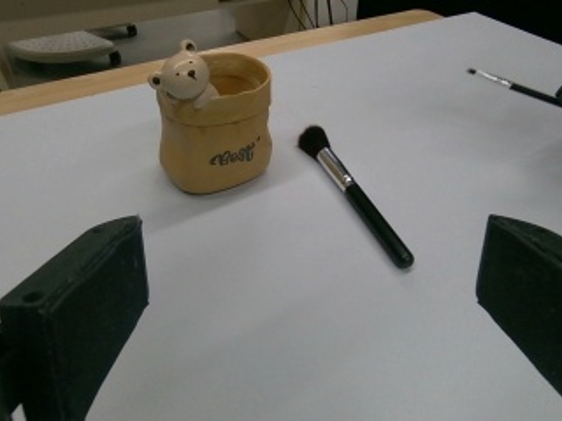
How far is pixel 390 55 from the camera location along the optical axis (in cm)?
48.6

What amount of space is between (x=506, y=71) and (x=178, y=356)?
0.49 meters

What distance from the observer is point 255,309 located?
21.8cm

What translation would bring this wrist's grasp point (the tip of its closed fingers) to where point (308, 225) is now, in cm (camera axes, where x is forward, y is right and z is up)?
(15.4, 1.2, -0.3)

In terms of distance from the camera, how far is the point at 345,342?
0.678ft

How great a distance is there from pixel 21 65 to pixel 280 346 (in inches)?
79.52

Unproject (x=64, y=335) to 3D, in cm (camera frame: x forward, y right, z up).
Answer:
(6.1, -3.6, -2.1)

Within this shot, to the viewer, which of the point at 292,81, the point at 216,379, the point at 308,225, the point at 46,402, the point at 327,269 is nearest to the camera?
the point at 46,402

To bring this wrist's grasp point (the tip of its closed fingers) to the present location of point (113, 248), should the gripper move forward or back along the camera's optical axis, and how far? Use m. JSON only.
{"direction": "back", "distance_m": 0.036}

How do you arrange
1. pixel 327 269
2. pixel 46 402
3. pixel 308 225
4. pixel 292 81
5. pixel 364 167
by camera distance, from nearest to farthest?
pixel 46 402 → pixel 327 269 → pixel 308 225 → pixel 364 167 → pixel 292 81

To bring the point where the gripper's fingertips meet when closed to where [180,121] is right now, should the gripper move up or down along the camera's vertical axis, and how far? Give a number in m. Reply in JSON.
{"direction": "up", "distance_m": 0.064}

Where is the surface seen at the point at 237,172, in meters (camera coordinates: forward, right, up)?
(0.276, -0.031, 0.027)

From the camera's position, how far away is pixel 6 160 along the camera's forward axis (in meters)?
0.30

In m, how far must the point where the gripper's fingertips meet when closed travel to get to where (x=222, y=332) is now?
0.12

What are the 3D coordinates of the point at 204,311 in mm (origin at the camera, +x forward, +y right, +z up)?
(215, -43, -57)

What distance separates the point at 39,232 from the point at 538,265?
27.5 cm

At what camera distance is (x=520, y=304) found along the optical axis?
0.08 m

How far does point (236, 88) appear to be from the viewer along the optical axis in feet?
0.96

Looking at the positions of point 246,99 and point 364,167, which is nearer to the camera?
point 246,99

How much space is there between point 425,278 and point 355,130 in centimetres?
16.7

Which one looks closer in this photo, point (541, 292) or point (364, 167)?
point (541, 292)

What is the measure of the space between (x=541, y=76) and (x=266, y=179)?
0.39 metres

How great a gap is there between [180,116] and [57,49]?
1728mm

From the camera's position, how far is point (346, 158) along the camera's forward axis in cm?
32.5

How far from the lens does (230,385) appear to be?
18.7 centimetres

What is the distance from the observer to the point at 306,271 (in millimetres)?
239

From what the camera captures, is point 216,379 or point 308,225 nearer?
point 216,379
